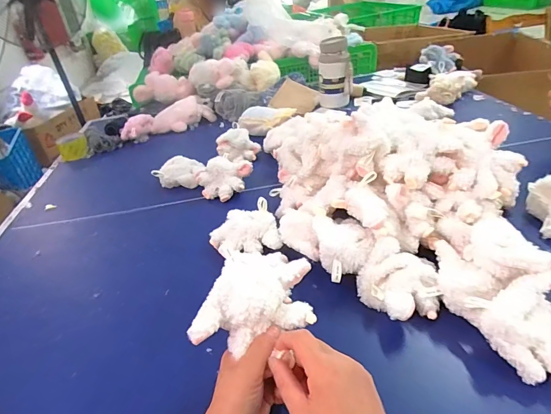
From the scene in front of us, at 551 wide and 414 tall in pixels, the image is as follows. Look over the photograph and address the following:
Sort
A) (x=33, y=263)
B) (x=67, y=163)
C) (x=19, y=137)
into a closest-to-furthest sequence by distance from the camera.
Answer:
(x=33, y=263)
(x=67, y=163)
(x=19, y=137)

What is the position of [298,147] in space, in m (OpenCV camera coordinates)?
(0.041, -0.111, 0.667)

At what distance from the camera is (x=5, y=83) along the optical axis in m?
2.201

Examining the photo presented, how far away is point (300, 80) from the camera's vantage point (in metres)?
1.322

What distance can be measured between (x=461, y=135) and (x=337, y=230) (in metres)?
0.245

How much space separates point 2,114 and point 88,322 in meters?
2.163

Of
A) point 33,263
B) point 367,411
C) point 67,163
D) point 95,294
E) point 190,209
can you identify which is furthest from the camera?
point 67,163

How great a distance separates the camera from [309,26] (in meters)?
1.327

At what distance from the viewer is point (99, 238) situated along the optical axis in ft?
2.378

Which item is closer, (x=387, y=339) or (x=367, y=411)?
(x=367, y=411)

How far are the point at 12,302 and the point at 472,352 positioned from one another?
67.3cm

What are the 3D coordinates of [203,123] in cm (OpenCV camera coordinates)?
(-24.4, -28.3, 119.1)

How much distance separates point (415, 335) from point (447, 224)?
180mm

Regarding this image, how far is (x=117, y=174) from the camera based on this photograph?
3.043 ft

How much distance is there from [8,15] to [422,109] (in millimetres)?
2114

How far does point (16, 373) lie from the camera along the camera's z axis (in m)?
0.456

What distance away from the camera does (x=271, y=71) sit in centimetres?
124.5

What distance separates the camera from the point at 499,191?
54.5 centimetres

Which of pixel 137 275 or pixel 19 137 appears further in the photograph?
pixel 19 137

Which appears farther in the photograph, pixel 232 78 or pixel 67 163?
pixel 232 78

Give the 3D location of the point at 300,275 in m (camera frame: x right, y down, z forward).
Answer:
(0.029, 0.080, 0.421)

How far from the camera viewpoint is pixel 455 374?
0.429 meters

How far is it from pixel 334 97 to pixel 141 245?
77.5cm
